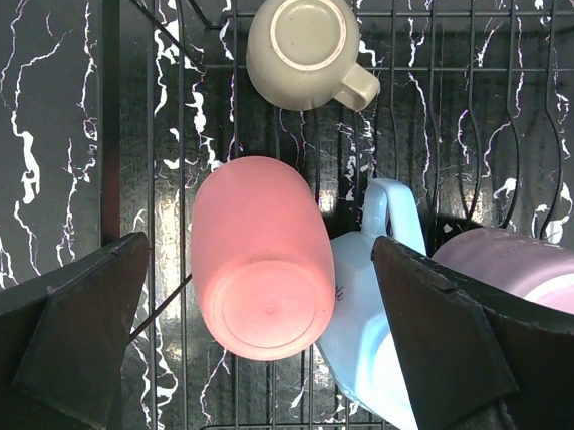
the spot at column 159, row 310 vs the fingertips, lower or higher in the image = lower
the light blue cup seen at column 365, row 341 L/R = right
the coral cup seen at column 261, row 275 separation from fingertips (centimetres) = 1.2
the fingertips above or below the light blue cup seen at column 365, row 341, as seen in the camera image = above
